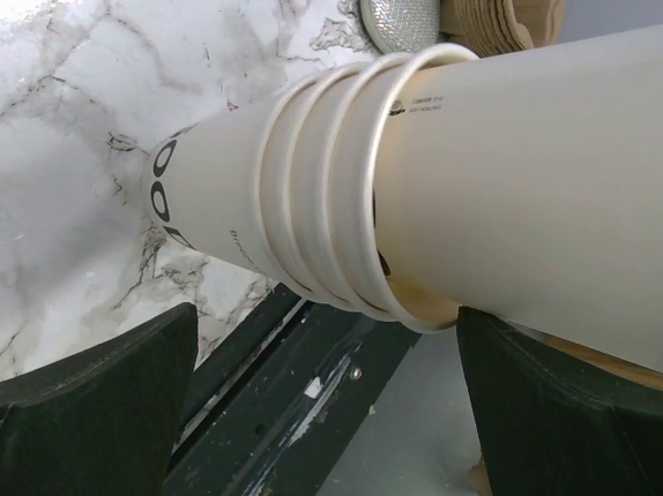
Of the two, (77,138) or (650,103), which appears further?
(77,138)

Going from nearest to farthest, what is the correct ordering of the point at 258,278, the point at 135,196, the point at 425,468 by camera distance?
the point at 135,196, the point at 258,278, the point at 425,468

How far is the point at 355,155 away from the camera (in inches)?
4.39

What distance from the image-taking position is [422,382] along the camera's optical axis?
0.448m

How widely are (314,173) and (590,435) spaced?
85mm

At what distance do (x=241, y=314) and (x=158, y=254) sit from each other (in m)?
0.067

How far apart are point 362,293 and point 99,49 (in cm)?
17.6

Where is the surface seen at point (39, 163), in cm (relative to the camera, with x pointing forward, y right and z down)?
(19.7, -12.5, -3.6)

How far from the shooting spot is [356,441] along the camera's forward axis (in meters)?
0.376

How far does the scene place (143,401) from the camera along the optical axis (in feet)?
0.359

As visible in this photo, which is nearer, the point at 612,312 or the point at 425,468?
the point at 612,312

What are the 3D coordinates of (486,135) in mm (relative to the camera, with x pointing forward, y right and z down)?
(96, 33, -24)

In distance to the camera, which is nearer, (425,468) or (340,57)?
(340,57)

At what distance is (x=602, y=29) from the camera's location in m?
0.524

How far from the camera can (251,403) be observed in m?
0.297

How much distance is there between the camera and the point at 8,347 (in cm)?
19.4

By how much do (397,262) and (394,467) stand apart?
370mm

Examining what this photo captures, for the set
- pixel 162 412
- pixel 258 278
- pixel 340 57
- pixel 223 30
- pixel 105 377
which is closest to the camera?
pixel 105 377

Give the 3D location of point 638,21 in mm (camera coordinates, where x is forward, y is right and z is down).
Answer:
(499, 346, -256)

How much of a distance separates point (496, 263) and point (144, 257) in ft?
0.619

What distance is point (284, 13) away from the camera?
0.936ft

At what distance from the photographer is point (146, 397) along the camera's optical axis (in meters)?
0.111

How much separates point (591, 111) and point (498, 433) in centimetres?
7.6
